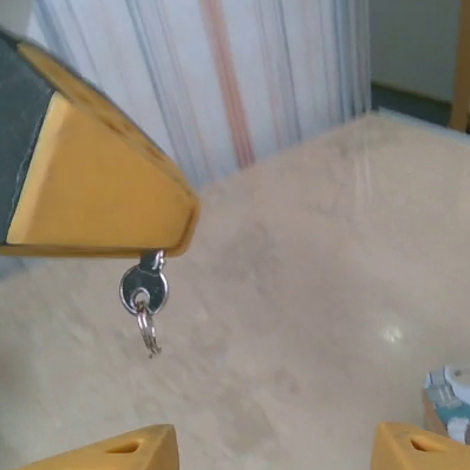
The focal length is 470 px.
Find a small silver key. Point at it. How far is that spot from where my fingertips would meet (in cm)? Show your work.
Where the fingertips would meet: at (275, 444), depth ≈ 9.4 cm
Small silver key: at (142, 285), depth ≈ 12.5 cm
Forward = object depth - fingertip depth = 12.5 - 9.4 = 3.1 cm
Right of the fingertips ≈ -3.6 cm
Down from the fingertips ≈ -3.2 cm
Distance = √(forward² + right² + down²) = √(3.1² + (-3.6)² + (-3.2)²) = 5.7 cm
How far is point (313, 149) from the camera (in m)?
0.772
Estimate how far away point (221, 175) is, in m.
0.815
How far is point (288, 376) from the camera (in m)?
0.426
